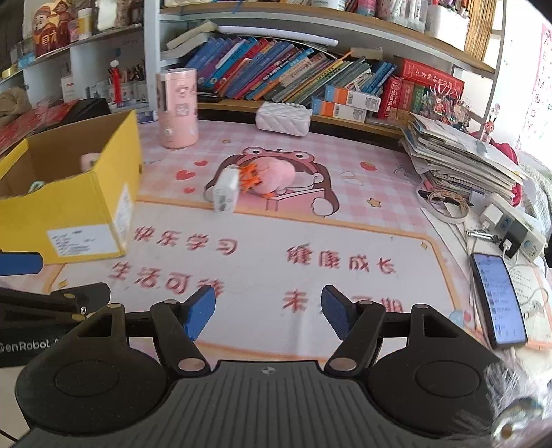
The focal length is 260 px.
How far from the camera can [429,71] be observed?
0.52m

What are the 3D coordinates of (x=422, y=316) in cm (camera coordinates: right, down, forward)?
(5.4, 3.1, 7.5)

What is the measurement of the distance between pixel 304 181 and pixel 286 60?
0.40 m

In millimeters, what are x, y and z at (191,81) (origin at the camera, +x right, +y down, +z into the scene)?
(-147, -288, 426)

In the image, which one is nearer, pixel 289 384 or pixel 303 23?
pixel 289 384

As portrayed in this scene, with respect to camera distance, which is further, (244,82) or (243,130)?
(244,82)

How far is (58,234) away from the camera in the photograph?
0.733ft

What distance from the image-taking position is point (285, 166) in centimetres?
36.2

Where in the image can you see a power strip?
(510, 224)

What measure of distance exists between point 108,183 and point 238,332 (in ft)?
0.68

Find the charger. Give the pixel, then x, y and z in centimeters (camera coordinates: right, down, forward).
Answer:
[225, 189], at (-5.3, -5.1, 32.6)

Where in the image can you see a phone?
(497, 299)

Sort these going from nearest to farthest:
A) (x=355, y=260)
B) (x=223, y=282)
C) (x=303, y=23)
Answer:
(x=223, y=282) < (x=355, y=260) < (x=303, y=23)

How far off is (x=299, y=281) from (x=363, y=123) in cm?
52.0

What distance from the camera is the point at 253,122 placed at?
2.156ft

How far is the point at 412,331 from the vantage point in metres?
0.07

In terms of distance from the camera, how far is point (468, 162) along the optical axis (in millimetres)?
385

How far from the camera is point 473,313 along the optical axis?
0.779 ft

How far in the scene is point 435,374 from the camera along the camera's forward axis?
0.149 feet

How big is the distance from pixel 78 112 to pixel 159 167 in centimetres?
50.4
